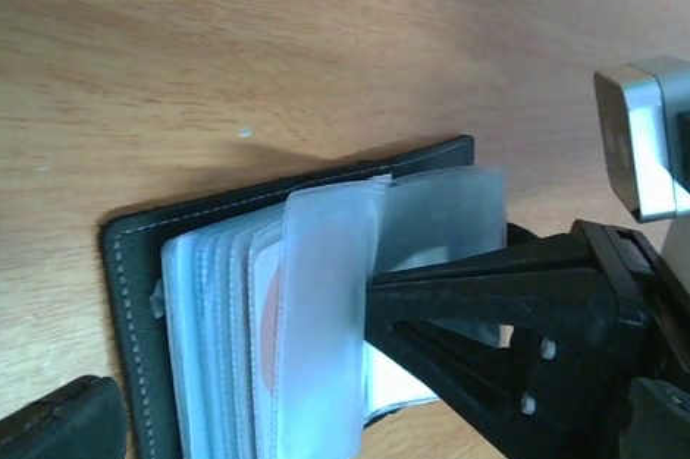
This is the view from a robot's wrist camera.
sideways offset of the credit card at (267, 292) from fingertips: 0.028 metres left
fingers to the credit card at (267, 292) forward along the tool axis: 0.056 metres
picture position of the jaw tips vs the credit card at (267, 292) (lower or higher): lower
